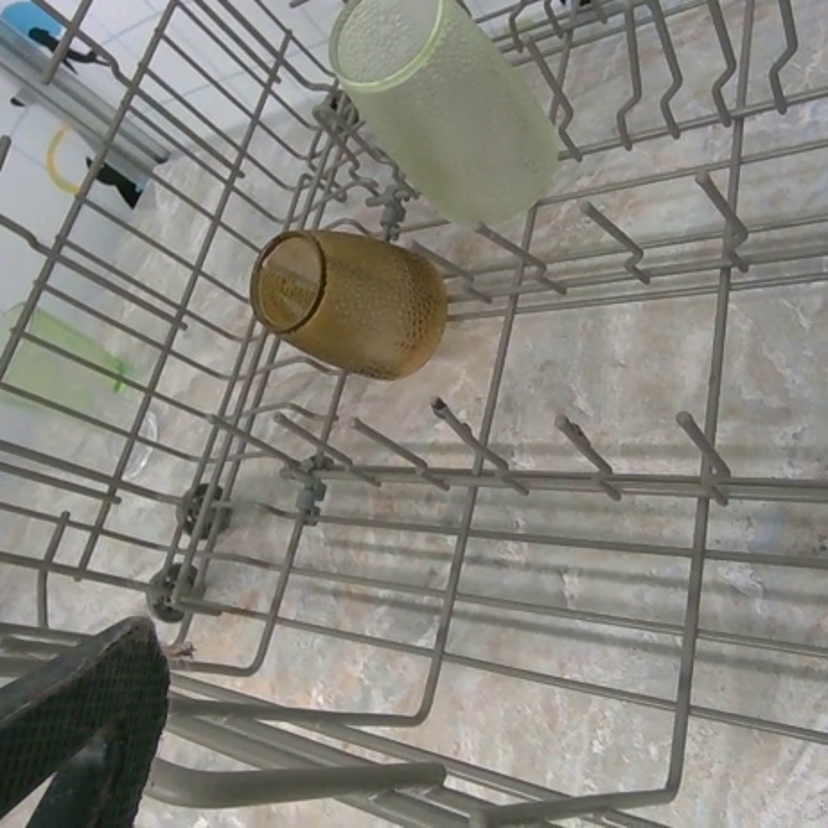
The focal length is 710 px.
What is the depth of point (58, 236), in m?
0.389
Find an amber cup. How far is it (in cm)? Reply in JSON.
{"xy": [347, 302], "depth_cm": 32.2}
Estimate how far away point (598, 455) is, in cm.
32.9
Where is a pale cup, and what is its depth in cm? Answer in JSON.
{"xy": [448, 94], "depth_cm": 30.0}
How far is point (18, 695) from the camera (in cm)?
7.1
